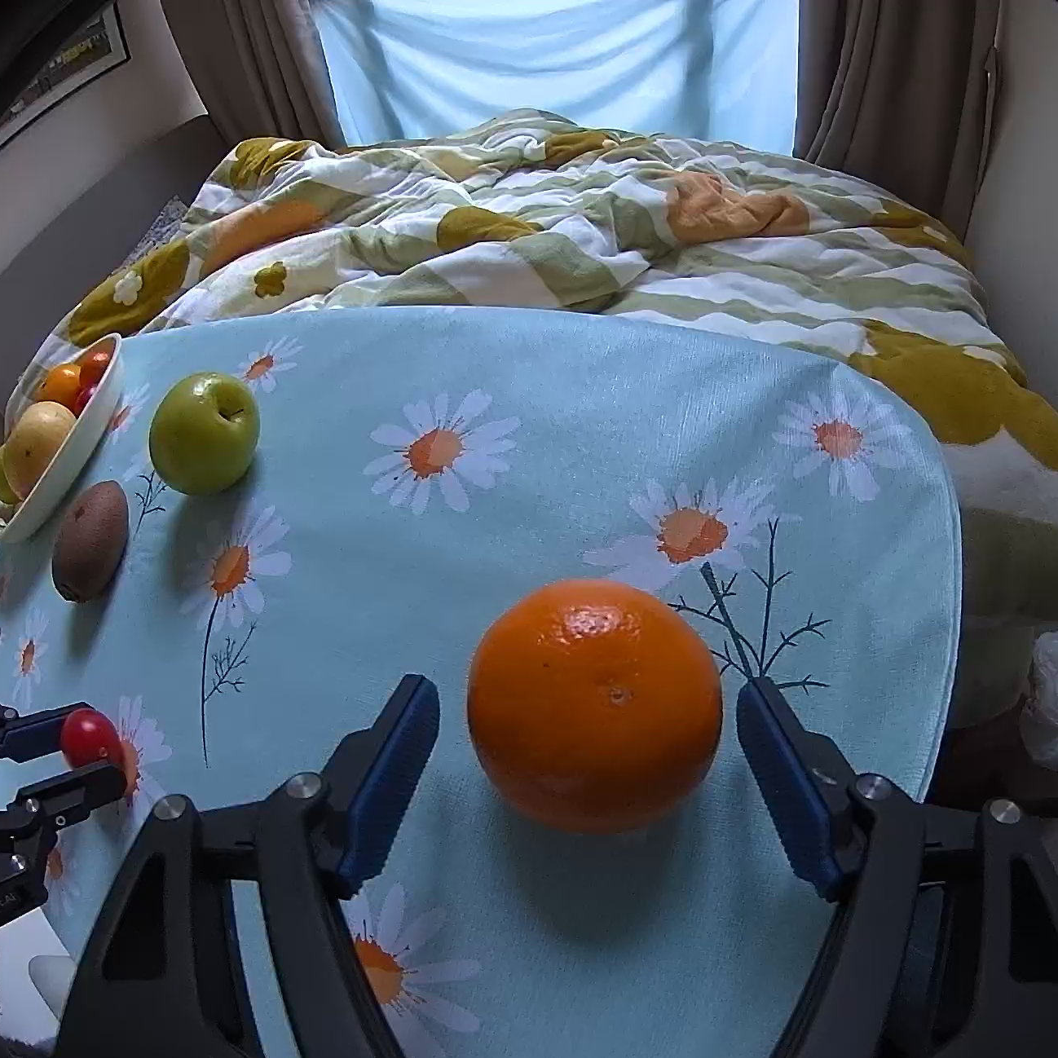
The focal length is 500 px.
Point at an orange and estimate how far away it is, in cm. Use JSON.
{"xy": [593, 689], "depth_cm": 9.3}
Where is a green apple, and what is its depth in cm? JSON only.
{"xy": [204, 428], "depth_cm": 15.2}
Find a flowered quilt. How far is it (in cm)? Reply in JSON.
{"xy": [531, 208], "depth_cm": 64.2}
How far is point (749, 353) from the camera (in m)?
0.197
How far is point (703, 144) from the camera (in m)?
0.752
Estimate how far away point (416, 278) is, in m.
0.425
